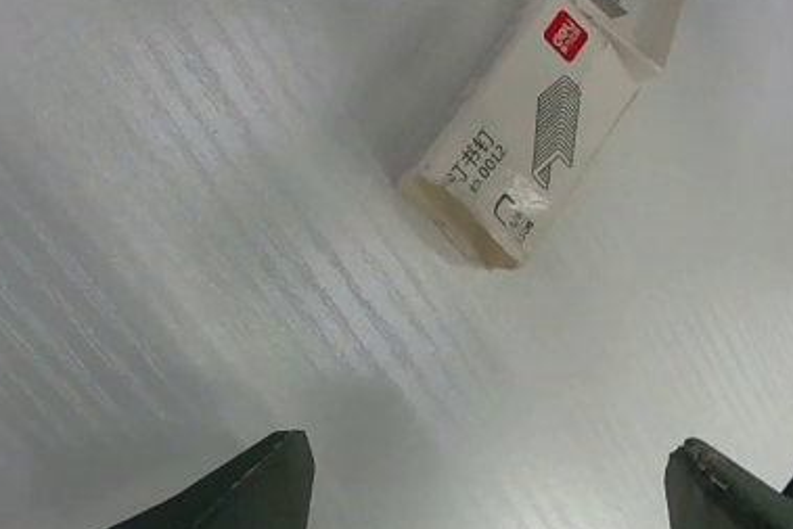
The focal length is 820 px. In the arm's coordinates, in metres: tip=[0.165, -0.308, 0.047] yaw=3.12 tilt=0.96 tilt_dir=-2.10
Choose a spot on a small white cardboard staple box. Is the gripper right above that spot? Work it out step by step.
Small white cardboard staple box: at (545, 101)
Where the gripper would land: (397, 434)
Error right in the image ≈ 0.024 m
Error up in the image ≈ 0.071 m
Image right, in the arm's axes = (cos(yaw), sin(yaw)) = (cos(3.12), sin(3.12)) = (-1.000, 0.022)
Image up, in the arm's axes = (-sin(yaw), cos(yaw)) = (-0.022, -1.000)
Move = error right × image right + error up × image up = 0.024 × (-1.000, 0.022) + 0.071 × (-0.022, -1.000) = (-0.026, -0.070) m
Target = tip + move = (0.165, -0.308) + (-0.026, -0.070) = (0.139, -0.378) m
Distance to move = √((-0.026)² + (-0.070)²) = 0.075 m
Lined up (within 0.02 m)? 0.075 ≥ 0.02, so no
